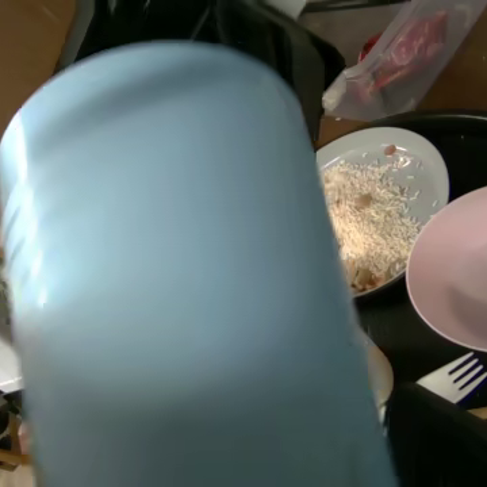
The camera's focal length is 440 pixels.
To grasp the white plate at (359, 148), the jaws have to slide right.
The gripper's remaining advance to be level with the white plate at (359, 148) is 39 centimetres.
